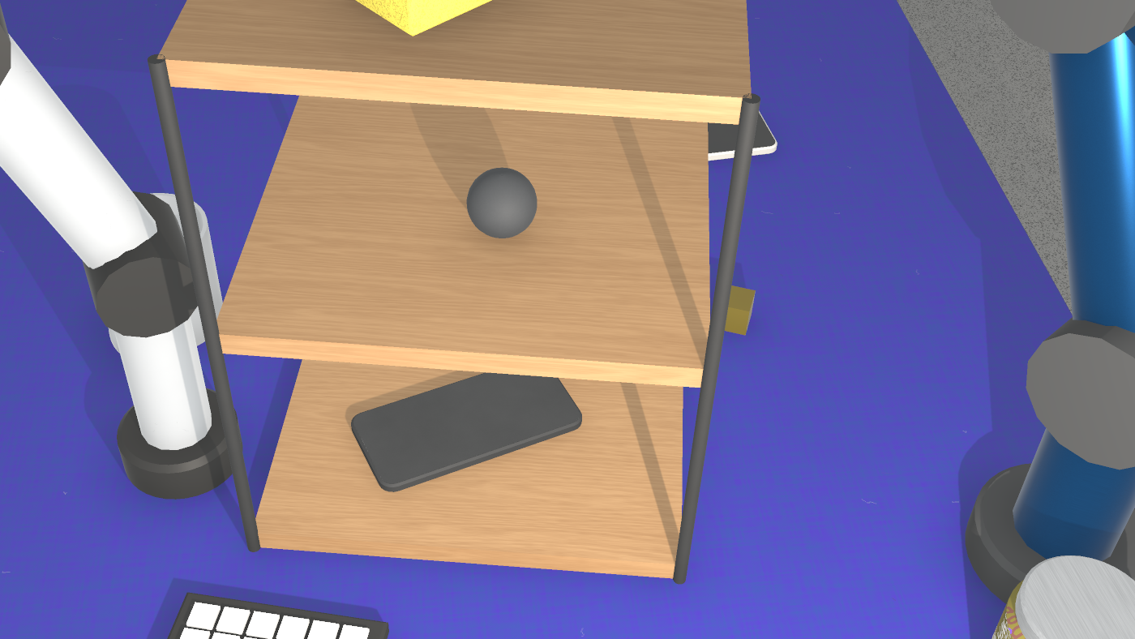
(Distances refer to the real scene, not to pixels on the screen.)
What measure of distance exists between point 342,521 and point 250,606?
84 millimetres

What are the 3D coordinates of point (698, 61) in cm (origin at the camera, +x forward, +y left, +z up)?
(66.5, -6.3, 12.5)

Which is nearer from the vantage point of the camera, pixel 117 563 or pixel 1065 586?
pixel 1065 586

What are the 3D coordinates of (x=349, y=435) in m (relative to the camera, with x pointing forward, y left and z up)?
(0.963, 0.152, -0.081)

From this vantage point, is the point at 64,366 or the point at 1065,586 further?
the point at 64,366

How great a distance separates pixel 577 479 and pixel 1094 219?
1.249 ft

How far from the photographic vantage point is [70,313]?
3.495 ft

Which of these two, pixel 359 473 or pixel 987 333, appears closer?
pixel 359 473

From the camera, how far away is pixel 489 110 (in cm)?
94.2

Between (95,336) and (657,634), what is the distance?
0.489 meters

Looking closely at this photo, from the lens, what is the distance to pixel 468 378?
3.270 feet

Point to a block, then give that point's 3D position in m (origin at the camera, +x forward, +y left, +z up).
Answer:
[739, 310], at (1.057, -0.132, 0.007)

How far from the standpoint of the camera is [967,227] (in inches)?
46.43

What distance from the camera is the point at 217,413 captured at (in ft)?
3.111

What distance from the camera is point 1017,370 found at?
1.055 m

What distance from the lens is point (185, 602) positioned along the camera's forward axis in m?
0.860

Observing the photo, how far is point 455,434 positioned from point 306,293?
19.6cm

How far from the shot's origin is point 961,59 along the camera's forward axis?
3112 millimetres
